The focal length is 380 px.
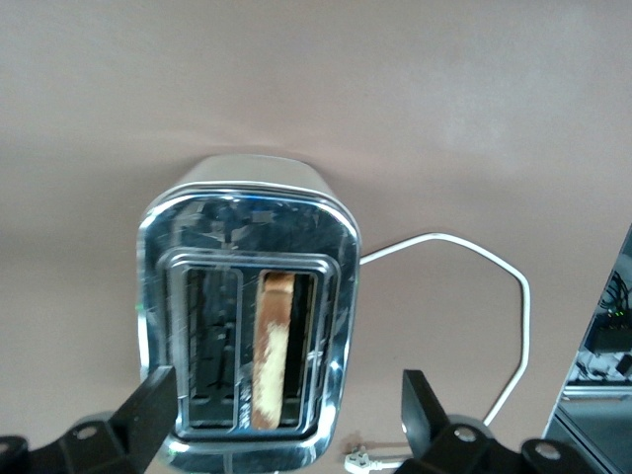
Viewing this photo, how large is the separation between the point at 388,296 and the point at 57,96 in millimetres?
415

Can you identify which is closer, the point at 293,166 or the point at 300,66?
the point at 293,166

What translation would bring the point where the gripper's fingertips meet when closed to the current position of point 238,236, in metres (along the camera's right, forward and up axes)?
(-0.041, 0.083, 0.061)

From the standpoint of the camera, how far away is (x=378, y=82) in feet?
1.305

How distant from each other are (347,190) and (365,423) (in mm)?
342

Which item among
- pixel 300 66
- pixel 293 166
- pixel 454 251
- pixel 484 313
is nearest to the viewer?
pixel 293 166

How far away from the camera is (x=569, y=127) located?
0.441 metres

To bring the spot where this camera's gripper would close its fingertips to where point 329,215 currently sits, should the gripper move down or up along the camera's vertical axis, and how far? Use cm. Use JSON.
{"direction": "up", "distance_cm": 7.5}

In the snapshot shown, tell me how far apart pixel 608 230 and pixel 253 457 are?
50.6 centimetres

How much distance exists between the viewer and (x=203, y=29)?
36.1 cm

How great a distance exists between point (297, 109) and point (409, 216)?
17.7 cm

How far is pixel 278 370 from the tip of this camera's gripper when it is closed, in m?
0.128

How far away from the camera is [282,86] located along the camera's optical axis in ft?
1.268

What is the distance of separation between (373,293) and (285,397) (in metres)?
0.204

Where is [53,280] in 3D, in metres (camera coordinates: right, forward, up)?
(-0.294, 0.420, -0.047)

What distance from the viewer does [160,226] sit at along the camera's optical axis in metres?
0.239

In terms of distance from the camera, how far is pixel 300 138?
40.6cm

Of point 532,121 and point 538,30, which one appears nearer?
point 538,30

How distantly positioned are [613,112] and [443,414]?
49.1 centimetres

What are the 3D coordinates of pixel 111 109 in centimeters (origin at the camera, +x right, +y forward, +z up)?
(-20.4, 37.2, 12.7)

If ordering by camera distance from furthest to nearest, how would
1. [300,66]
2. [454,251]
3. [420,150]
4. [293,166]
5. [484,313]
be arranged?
[484,313], [454,251], [420,150], [300,66], [293,166]

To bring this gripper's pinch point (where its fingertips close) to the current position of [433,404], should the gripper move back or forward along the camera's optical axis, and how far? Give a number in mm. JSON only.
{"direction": "back", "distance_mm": 43}

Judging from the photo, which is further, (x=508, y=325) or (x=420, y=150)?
(x=508, y=325)

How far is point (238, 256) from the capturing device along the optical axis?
0.251 m

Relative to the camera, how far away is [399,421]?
0.554 m

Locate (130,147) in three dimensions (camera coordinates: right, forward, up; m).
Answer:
(-0.191, 0.387, 0.093)

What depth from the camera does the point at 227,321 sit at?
29.2 centimetres
